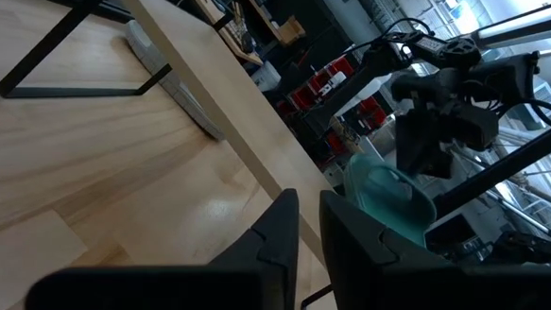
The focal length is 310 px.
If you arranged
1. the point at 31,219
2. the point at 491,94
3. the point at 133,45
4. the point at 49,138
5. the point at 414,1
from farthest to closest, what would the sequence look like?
the point at 414,1, the point at 133,45, the point at 491,94, the point at 49,138, the point at 31,219

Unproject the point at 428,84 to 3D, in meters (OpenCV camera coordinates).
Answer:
(0.218, -0.100, 0.429)

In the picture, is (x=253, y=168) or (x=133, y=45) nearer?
(x=253, y=168)

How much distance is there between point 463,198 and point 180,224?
64.5cm

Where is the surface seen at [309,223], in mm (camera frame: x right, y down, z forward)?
(30, 60, 270)

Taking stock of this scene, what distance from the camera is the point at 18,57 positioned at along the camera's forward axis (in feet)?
1.020

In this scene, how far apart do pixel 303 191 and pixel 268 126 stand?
0.104m

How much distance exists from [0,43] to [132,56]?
229 mm

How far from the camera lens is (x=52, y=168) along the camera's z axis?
266 millimetres

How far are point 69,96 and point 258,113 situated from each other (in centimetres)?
21.0

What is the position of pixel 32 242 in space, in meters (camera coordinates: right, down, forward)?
(-0.172, 0.062, 0.218)

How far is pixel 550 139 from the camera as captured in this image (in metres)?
0.617

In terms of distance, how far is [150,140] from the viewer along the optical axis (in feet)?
1.359

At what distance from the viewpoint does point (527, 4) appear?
8.356ft

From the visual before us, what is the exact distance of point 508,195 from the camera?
3.644 metres

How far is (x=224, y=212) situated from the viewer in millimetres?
462

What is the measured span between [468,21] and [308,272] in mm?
3344

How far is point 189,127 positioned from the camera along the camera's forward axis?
538 mm

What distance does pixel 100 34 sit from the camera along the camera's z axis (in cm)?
47.4

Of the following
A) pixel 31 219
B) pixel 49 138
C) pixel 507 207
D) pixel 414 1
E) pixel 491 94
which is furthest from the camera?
pixel 507 207

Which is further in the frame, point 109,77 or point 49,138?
point 109,77

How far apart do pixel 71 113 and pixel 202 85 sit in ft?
0.549
